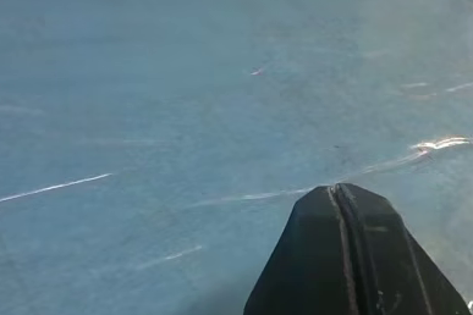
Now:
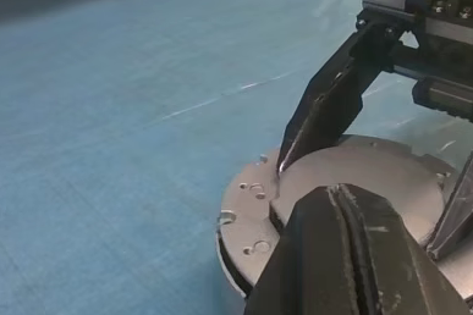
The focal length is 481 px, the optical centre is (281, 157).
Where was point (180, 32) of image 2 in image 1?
[313, 6]
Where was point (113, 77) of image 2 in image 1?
[240, 55]
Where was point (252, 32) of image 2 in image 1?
[409, 43]
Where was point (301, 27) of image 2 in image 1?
[465, 58]
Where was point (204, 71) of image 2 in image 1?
[376, 93]
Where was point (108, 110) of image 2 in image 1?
[255, 128]
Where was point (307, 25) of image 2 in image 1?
[472, 57]
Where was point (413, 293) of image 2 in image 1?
on the gripper
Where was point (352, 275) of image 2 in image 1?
on the gripper
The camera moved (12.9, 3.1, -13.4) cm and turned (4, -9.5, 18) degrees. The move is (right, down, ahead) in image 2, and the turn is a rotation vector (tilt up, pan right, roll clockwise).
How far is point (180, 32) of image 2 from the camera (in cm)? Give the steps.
Match in image 1: (313, 6)
Lens distortion: small
With the camera's turn undone = (313, 6) rotated by (-4, 9.5, -18) degrees = (348, 25)
Disparity in x = 348 - 180 = 168 px
Pixels from centre = 348 - 281 = 67 px
Depth = (focal length * move right - pixels from centre * move ahead) / disparity = (481 * 12.9 - 67 * (-13.4)) / 168 = (6204.9 - (-897.8)) / 168 = 7102.7 / 168 = 42.3 cm
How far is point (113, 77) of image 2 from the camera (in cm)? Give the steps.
Match in image 1: (240, 55)
Lens distortion: small
With the camera's turn undone = (240, 55) rotated by (-4, 9.5, -18) degrees = (295, 95)
Disparity in x = 295 - 113 = 182 px
Pixels from centre = 295 - 281 = 14 px
Depth = (focal length * move right - pixels from centre * move ahead) / disparity = (481 * 12.9 - 14 * (-13.4)) / 182 = (6204.9 - (-187.6)) / 182 = 6392.5 / 182 = 35.1 cm
